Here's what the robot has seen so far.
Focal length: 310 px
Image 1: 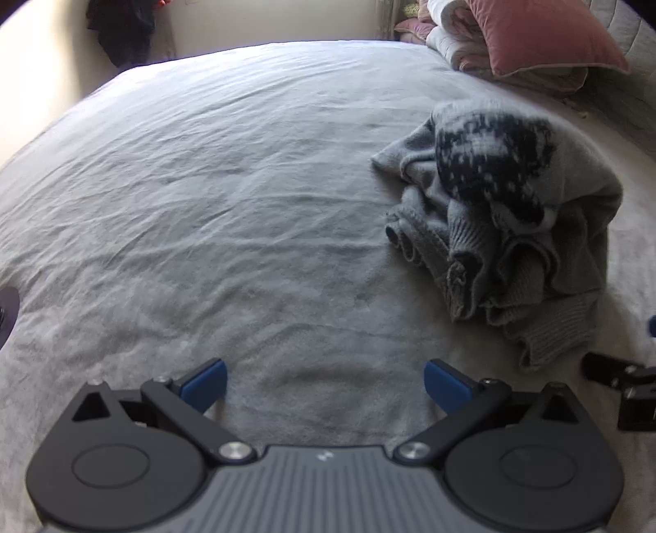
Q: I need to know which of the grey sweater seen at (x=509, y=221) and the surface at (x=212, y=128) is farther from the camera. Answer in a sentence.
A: The surface at (x=212, y=128) lies farther out.
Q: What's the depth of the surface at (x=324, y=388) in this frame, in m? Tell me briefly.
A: 0.140 m.
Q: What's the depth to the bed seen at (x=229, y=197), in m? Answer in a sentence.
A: The depth is 0.236 m.
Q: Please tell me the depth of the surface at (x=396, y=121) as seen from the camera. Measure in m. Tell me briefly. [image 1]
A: Approximately 0.338 m.
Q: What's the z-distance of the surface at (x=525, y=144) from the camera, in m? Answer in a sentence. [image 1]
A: It's about 0.105 m away.
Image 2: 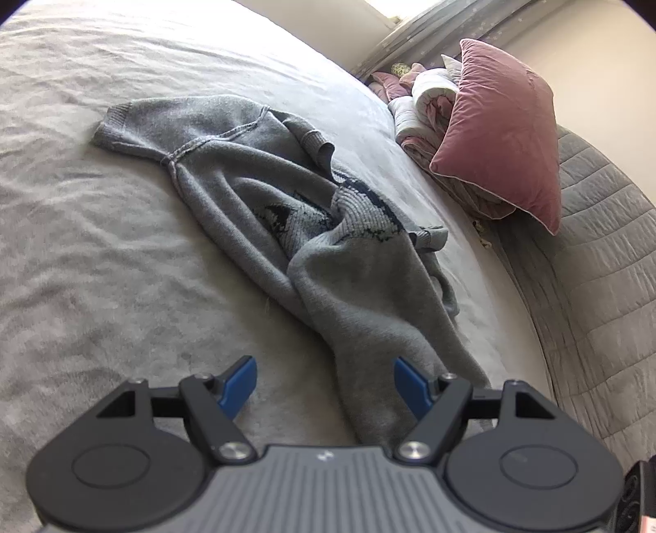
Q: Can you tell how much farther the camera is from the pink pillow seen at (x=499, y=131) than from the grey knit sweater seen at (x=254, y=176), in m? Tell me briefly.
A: Estimated 0.371 m.
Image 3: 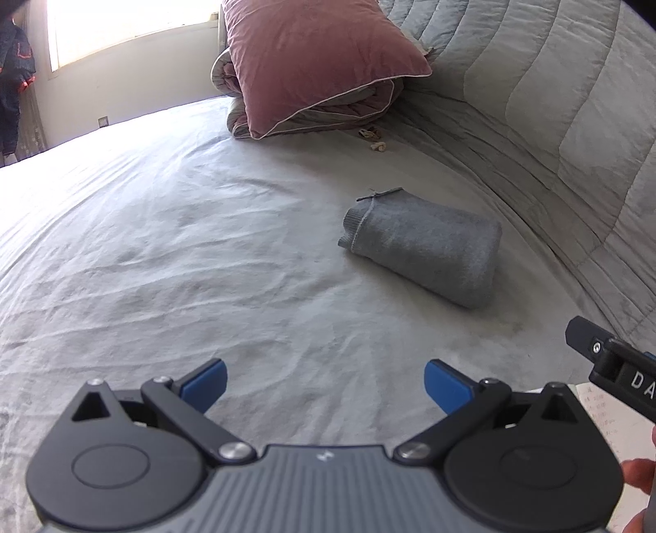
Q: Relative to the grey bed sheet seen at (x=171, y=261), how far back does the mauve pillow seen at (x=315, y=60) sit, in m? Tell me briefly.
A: By about 0.081 m.
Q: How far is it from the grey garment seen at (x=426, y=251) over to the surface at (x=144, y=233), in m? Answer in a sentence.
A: It comes to 0.416 m.
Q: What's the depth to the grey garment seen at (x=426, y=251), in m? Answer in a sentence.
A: I'd estimate 0.334 m.
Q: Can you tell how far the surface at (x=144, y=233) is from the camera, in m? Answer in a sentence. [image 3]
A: Its depth is about 0.420 m.
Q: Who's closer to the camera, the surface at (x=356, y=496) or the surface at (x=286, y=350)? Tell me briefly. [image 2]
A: The surface at (x=356, y=496).
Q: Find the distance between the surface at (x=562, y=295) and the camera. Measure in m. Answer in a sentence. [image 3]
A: It's 0.341 m away.
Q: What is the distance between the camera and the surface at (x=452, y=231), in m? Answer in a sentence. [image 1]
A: I'd say 0.157 m.
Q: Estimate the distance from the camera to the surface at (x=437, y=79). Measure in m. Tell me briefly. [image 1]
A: About 0.508 m.
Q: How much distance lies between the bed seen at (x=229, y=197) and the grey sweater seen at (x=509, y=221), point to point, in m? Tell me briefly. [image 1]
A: 0.206 m or so.
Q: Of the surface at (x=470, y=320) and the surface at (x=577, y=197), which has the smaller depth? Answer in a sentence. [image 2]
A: I'd say the surface at (x=470, y=320).
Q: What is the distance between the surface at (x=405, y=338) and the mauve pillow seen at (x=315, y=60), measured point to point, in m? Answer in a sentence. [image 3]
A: They're about 0.512 m apart.
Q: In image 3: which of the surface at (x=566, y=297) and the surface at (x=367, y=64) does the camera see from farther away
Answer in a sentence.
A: My answer is the surface at (x=367, y=64).
